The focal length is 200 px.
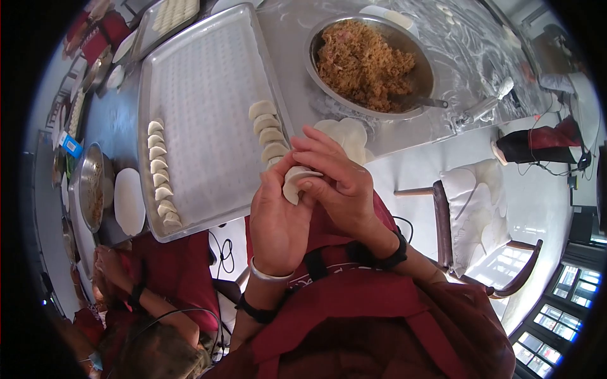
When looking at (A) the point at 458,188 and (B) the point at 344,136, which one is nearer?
(B) the point at 344,136

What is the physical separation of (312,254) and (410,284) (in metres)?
0.18

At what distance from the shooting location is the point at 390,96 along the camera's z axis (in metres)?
0.37

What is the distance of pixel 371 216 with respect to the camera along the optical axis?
0.24 meters

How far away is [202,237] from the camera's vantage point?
0.61m

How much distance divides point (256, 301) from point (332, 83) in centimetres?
41.3

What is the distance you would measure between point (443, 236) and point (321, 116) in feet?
1.92

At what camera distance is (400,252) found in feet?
0.88

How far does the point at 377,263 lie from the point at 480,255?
0.57 metres

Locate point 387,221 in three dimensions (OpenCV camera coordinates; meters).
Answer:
(0.174, 0.079, 0.461)

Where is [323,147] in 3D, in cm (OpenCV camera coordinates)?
(0.7, -4.9, 22.8)

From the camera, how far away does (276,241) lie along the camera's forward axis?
0.636 feet

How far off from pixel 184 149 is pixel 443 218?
806 millimetres

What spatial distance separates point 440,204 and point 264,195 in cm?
62.4

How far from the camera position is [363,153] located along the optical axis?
0.38 meters

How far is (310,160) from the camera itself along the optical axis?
0.21 meters

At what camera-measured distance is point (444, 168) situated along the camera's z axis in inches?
41.91

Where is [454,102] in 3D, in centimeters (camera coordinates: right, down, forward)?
(37.6, -24.1, 39.9)

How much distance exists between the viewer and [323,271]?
0.30 meters
